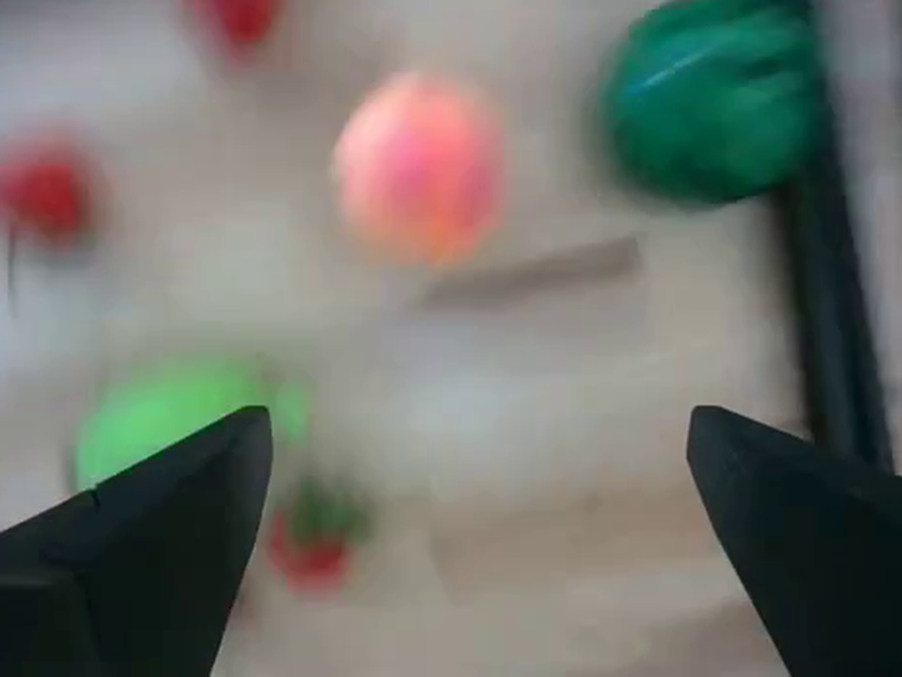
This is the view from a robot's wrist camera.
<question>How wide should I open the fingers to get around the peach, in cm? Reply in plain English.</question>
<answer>The real width of the peach is roughly 5.2 cm.</answer>
